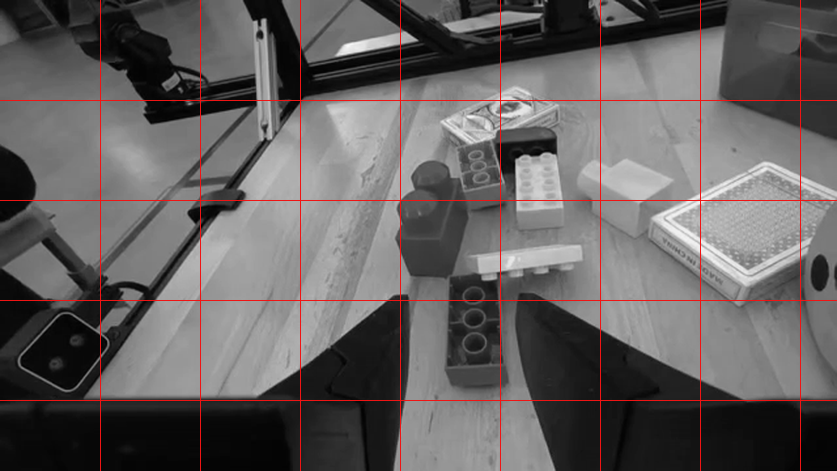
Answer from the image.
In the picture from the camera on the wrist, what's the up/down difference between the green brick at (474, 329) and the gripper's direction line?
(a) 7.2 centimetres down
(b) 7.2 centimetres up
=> a
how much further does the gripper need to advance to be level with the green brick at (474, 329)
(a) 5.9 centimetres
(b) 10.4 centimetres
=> b
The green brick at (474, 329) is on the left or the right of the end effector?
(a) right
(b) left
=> a
